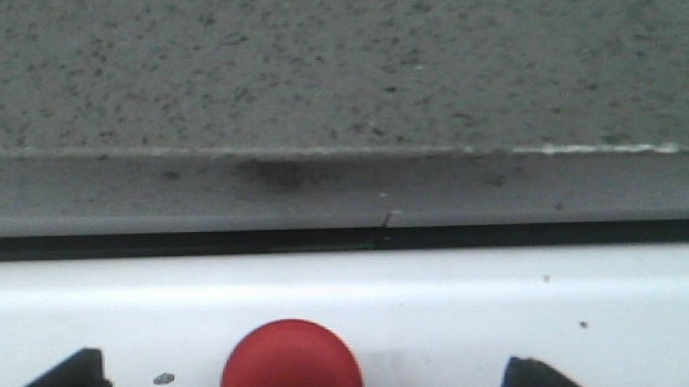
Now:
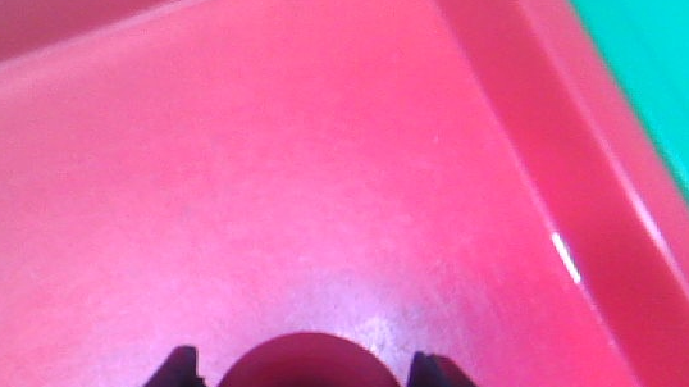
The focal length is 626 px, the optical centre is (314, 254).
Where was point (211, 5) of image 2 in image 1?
out of view
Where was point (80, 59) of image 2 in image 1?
out of view
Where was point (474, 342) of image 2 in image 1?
out of view
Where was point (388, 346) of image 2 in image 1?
out of view
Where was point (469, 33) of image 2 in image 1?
out of view
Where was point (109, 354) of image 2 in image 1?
out of view
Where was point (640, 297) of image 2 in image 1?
out of view
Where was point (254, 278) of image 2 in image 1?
out of view
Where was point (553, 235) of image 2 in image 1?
out of view
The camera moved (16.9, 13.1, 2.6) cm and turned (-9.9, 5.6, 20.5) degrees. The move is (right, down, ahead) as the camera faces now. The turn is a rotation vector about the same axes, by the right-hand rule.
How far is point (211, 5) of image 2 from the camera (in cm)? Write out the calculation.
Match in image 1: out of view, so can't triangulate
Depth ≈ 21.8 cm
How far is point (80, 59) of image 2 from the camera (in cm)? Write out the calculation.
Match in image 1: out of view, so can't triangulate
Depth ≈ 21.2 cm
